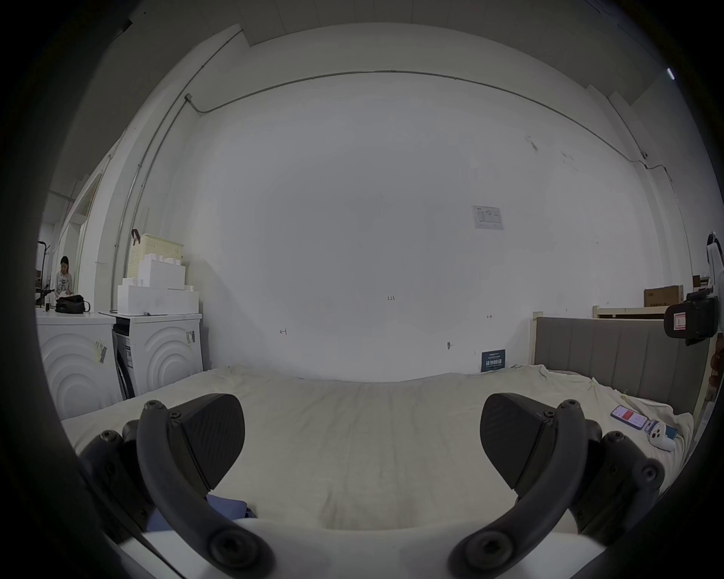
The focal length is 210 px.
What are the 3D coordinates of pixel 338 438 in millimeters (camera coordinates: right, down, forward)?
(-73, 443, 537)

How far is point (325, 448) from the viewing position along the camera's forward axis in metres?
0.486

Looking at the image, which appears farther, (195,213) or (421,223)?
(195,213)

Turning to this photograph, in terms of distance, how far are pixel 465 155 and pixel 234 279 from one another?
1834mm

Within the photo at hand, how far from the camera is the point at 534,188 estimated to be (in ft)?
3.831

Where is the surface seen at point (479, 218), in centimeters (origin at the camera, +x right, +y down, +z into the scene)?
(74.5, -45.5, 118.6)

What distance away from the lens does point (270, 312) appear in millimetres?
1230

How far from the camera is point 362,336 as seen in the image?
1.176 metres

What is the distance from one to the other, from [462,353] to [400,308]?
45.7 cm

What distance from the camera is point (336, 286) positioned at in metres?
1.212

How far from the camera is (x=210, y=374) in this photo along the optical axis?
93.9 cm

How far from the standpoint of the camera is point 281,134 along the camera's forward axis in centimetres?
134.0

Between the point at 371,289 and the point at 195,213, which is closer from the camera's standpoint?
the point at 371,289

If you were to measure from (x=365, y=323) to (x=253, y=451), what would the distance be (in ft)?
2.813

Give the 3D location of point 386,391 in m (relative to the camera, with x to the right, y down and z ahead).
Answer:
(0.113, 0.475, 0.926)

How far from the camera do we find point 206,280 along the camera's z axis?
1286 mm

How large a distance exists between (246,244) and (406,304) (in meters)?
1.102

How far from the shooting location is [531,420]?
0.049 m

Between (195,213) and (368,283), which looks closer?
(368,283)

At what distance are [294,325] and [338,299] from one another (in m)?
0.307

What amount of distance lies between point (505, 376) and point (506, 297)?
0.486 meters
